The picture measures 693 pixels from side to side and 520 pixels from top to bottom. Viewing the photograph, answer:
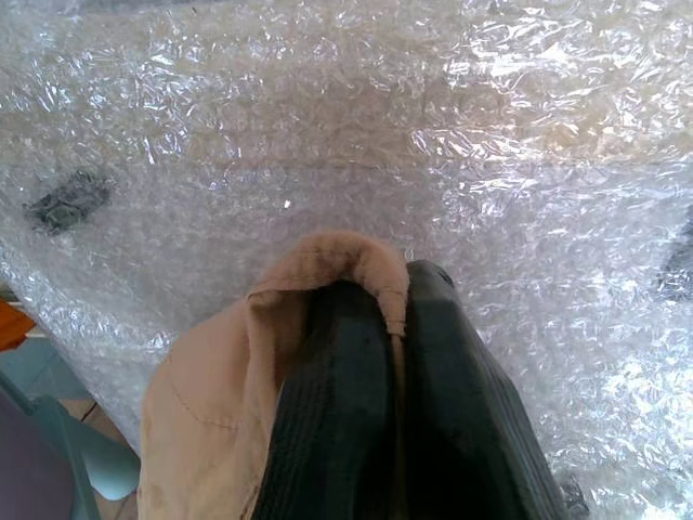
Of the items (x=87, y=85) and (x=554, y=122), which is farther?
(x=87, y=85)

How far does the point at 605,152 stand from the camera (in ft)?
0.454

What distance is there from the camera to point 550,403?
20.0 cm

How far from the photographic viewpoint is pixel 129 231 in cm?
19.2

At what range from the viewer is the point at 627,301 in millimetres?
168

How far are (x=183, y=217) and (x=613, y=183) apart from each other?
0.521 feet

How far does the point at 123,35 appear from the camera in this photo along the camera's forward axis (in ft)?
0.501

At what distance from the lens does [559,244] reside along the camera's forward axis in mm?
158

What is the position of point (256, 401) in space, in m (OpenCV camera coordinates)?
(-0.015, 0.026, 0.077)

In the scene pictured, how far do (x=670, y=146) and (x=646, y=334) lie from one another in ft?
0.260

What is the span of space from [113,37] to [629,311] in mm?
216

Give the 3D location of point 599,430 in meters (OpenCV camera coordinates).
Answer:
(0.120, 0.084, 0.204)

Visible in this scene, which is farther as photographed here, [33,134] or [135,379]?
[135,379]

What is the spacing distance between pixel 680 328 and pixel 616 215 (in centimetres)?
6.2

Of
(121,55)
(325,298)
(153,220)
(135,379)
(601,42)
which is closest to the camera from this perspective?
(325,298)

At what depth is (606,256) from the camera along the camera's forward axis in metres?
0.158

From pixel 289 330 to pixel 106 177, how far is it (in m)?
0.143

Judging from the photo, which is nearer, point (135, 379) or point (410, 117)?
point (410, 117)

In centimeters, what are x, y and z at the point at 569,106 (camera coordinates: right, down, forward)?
(6.8, -4.3, 13.2)

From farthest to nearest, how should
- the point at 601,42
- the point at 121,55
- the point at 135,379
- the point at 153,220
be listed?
the point at 135,379 > the point at 153,220 > the point at 121,55 > the point at 601,42

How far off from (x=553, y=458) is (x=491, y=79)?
0.614 feet

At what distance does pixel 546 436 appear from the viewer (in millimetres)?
211

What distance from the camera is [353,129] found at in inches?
5.81
